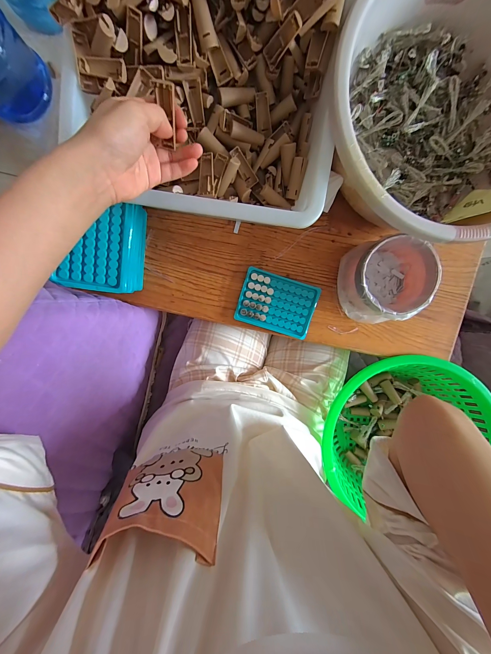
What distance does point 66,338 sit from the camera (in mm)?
286

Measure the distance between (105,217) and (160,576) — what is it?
375 millimetres

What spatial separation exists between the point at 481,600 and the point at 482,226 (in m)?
0.36

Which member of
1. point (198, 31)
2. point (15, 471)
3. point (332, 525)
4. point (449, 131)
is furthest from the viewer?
point (449, 131)

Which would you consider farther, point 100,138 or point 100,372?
point 100,372

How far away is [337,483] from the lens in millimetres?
431

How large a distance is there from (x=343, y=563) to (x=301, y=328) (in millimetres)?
301

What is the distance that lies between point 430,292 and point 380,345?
0.12 meters

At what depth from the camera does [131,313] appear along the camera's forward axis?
1.356 ft

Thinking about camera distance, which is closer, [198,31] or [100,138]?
[100,138]

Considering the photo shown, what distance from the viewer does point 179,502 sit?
0.21 m

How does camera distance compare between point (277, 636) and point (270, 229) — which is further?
point (270, 229)

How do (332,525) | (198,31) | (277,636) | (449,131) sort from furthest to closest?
1. (449,131)
2. (198,31)
3. (332,525)
4. (277,636)

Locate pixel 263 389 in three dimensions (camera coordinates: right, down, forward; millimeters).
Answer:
(34, 117, 460)

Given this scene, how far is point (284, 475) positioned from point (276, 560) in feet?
0.34

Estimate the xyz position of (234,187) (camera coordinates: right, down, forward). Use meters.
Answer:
(-0.016, -0.195, 0.343)

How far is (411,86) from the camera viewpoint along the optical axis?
1.193 ft

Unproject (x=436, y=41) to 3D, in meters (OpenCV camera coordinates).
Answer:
(0.265, -0.397, 0.341)

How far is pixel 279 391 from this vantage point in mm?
461

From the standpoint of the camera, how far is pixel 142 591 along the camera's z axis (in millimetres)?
169

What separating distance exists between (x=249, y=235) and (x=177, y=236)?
0.403ft

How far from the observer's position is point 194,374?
18.34 inches

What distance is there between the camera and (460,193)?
401 millimetres
